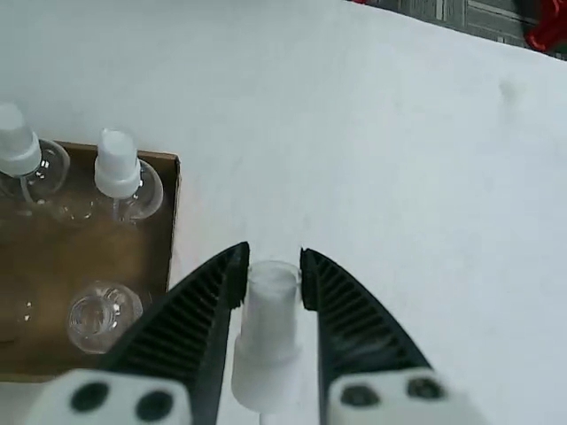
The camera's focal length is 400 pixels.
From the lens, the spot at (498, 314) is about 15.2in away.
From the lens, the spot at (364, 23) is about 17.8in away.
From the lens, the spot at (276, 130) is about 15.7in away.
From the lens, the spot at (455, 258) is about 15.5in away.
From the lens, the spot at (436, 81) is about 17.7in away.
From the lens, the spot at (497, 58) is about 18.6in away.
